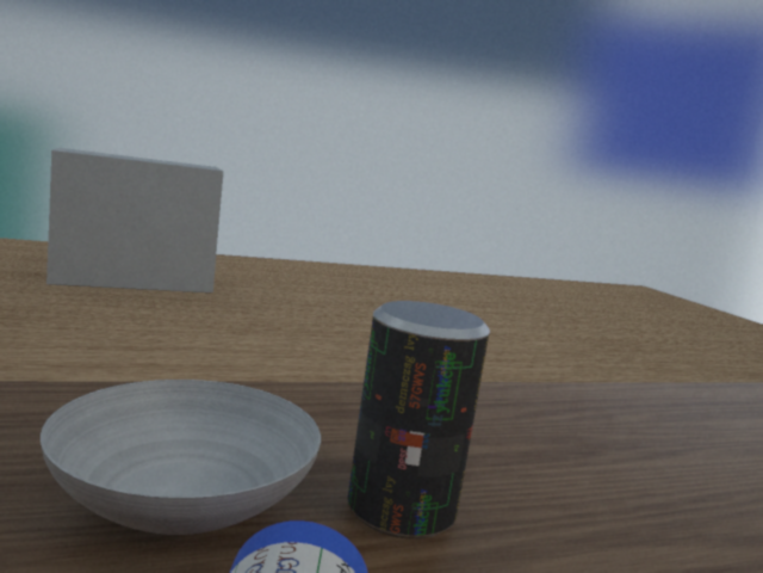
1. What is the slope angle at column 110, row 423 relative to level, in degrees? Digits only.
51
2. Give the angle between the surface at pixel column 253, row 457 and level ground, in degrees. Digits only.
38
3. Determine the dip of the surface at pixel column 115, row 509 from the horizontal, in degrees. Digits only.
61
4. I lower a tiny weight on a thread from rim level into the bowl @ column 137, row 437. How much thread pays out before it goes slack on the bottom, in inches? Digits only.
1.6
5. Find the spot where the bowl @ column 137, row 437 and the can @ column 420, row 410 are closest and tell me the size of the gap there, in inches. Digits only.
0.8
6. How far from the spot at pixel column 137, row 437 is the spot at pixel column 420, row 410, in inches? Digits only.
7.0
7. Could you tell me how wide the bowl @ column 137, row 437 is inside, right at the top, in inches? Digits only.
5.6
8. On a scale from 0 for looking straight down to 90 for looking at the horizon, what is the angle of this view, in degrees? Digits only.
79
